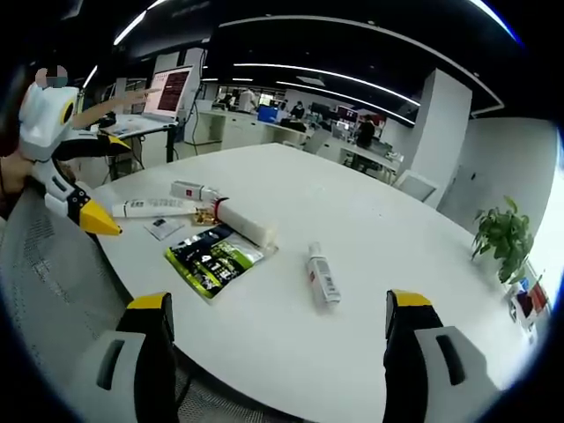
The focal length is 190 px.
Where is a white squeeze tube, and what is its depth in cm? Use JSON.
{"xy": [230, 211], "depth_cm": 33.7}
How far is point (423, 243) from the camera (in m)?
0.473
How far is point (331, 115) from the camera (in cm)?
466.7
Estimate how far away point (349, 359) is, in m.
0.166
